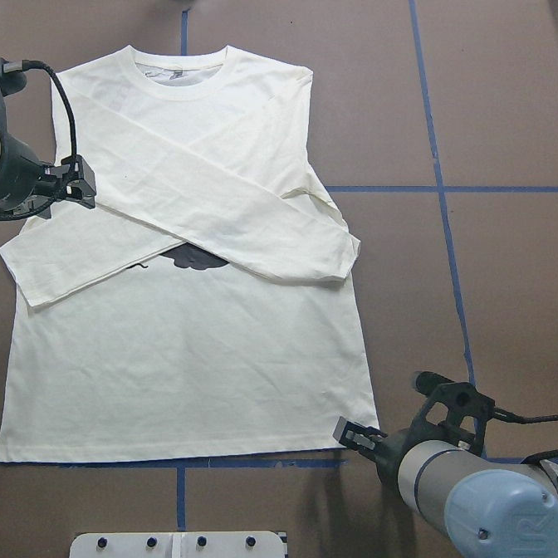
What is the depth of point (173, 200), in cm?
88.5
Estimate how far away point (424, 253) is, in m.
0.862
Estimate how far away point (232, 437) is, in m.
0.766
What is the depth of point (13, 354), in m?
0.799
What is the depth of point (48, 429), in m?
0.768
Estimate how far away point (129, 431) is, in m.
0.766
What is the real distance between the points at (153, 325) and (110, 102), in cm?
37.8
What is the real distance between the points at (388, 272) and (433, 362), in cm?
14.1
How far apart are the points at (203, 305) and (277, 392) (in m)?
0.158
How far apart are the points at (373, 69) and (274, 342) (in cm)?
50.6
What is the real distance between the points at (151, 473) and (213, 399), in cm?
12.4
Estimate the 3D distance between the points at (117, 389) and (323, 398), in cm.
28.0
